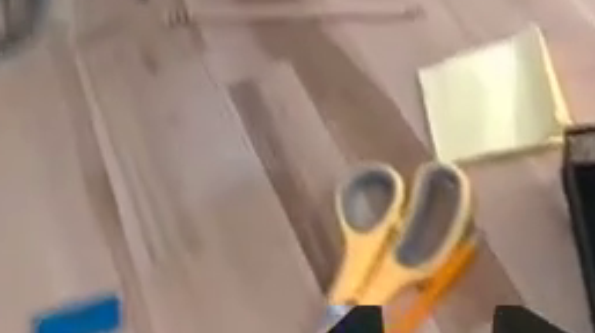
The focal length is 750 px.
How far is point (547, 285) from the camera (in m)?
0.37
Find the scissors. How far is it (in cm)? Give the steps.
Position in the image: (406, 227)
Edges: (344, 251), (468, 260)
Size in pixels = √((468 - 344)² + (260 - 251)²) = 124 px
Real size ≈ 6.3 cm
Depth = focal length · real size / size in pixels = 750 · 6.3 / 124 = 38.1 cm
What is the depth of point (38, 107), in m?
0.50
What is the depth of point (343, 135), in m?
0.44
